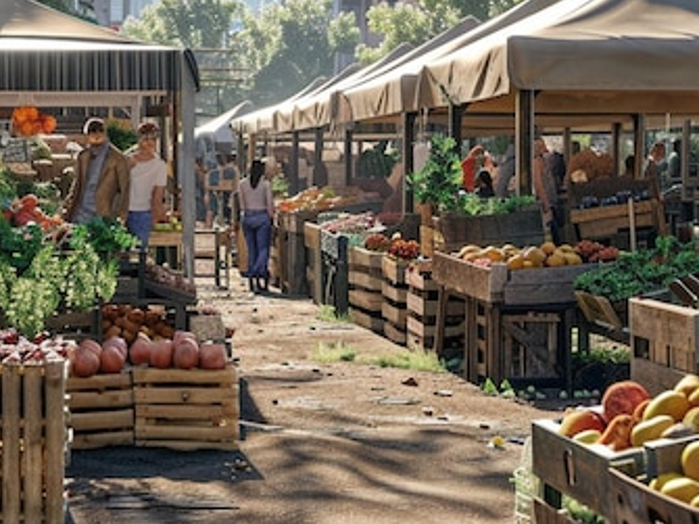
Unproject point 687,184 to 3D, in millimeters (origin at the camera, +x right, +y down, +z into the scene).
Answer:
(4445, -1022, 23603)

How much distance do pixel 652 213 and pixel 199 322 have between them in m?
5.99

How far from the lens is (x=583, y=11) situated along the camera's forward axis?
14.1 m

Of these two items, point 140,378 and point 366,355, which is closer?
point 140,378

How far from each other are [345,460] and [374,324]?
29.0ft

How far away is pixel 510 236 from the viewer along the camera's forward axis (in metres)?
15.3

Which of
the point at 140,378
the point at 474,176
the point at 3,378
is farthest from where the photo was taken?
the point at 474,176

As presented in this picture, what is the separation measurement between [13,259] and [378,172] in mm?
24476

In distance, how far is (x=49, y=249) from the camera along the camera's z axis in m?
11.3

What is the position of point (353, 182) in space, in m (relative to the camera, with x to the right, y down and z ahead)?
(0.07, -1.41, 31.42)

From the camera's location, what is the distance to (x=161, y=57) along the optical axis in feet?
51.9

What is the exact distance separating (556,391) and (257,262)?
12693mm

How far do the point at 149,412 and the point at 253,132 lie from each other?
23.6m

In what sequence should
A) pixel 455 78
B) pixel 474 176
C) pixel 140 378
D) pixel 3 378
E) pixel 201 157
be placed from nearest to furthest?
pixel 3 378 < pixel 140 378 < pixel 455 78 < pixel 474 176 < pixel 201 157

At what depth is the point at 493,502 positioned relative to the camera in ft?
31.2

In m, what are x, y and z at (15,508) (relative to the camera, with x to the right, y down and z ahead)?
(-1.61, 1.19, 8.50)

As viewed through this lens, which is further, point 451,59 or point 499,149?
point 499,149

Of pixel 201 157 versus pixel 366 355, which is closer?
pixel 366 355

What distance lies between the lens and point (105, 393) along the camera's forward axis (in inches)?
426

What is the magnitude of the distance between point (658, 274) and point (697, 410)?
21.3 feet

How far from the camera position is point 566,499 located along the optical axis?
768 centimetres

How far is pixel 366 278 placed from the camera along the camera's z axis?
778 inches

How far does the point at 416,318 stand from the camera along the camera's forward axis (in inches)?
668
